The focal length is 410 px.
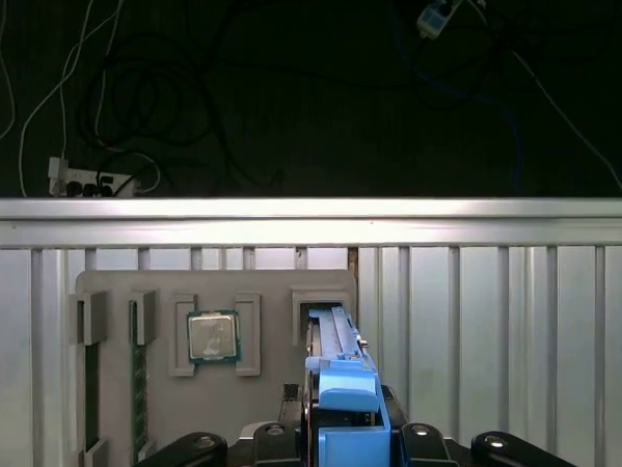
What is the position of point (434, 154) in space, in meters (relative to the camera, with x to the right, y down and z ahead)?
(0.350, -0.225, 1.162)

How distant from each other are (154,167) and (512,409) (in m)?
1.064

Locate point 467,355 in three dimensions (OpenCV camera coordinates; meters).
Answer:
(0.123, 0.096, 0.316)

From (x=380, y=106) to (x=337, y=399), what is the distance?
1128 millimetres

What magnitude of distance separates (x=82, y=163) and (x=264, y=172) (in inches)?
19.70

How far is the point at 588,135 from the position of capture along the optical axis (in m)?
1.175

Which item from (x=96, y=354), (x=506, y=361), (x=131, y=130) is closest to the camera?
(x=96, y=354)

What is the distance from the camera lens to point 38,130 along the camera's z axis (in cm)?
113.8

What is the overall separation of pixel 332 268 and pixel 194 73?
3.326 feet

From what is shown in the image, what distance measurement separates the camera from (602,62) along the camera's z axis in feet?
3.858

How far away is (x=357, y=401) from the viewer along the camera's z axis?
12.3 cm

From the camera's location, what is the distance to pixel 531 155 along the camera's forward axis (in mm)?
1171

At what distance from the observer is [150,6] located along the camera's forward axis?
114.6 cm

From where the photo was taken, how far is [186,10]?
114.5 centimetres

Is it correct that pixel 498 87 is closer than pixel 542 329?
No

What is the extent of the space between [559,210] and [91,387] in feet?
1.238

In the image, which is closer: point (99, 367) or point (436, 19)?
point (99, 367)

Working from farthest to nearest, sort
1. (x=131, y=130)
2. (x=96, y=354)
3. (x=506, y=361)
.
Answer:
(x=131, y=130) > (x=506, y=361) > (x=96, y=354)

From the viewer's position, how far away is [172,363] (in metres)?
0.292

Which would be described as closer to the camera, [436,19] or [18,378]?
[18,378]

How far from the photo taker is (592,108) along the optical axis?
1176 mm

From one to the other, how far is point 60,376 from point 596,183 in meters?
1.364

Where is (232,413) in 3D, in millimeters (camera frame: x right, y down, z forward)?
(-58, 133, 301)
